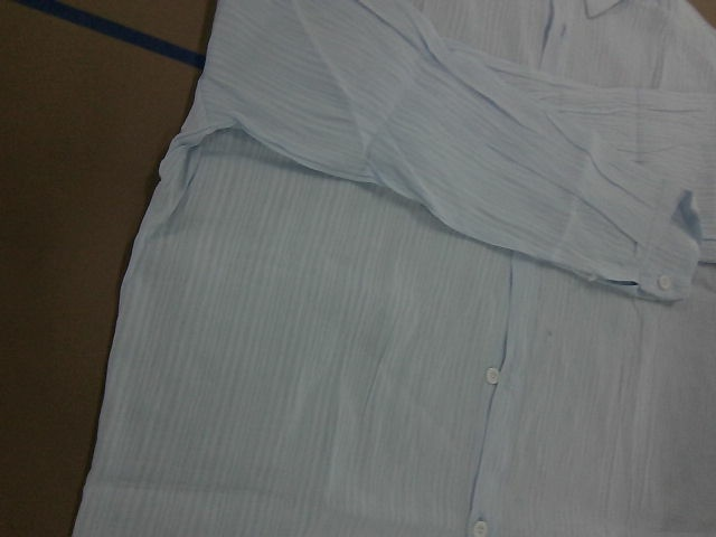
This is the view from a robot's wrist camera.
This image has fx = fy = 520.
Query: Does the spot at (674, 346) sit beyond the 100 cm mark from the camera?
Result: No
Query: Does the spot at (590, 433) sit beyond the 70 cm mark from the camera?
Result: No
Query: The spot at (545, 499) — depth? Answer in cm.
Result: 39.9
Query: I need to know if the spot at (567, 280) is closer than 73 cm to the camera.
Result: Yes
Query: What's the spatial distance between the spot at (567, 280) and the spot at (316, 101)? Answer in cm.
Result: 24.4
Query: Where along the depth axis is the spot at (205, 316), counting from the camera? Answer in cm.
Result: 32.8
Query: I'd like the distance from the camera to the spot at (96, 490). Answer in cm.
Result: 29.9
